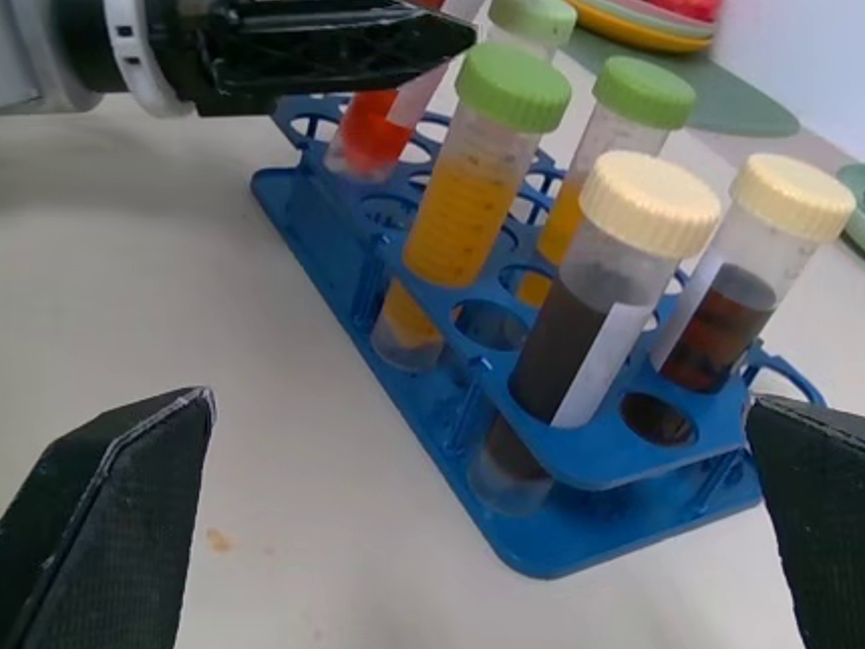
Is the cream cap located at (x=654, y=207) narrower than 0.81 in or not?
no

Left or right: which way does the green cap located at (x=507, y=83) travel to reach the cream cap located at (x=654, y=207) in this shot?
right

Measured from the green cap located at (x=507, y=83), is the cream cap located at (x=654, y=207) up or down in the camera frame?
down

